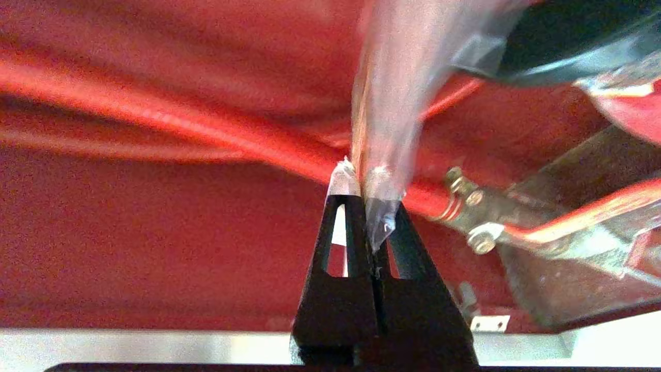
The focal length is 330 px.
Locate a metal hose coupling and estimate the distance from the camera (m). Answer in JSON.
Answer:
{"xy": [464, 201], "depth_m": 0.211}

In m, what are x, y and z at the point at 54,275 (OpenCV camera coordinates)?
(-0.143, 0.046, 0.173)

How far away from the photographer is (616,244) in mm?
258

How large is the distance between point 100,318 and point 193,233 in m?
0.07

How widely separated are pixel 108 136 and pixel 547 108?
32.7cm

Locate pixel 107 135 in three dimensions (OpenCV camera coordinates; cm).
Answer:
(-14.2, -3.2, 21.2)

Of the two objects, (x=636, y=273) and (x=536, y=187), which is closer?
(x=636, y=273)

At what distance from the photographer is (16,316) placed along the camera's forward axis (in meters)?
0.16

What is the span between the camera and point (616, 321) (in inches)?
10.12

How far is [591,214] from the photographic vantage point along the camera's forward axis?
16.2 cm

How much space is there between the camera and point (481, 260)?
1.114 ft

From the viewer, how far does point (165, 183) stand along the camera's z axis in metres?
0.22

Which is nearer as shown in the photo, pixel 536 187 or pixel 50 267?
pixel 50 267

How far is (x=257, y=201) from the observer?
9.86 inches

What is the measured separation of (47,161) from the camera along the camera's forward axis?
0.649 ft

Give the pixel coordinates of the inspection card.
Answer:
(392, 103)

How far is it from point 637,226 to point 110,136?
368 mm

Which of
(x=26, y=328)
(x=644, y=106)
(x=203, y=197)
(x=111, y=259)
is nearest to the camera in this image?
(x=644, y=106)

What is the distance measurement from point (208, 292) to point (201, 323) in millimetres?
19
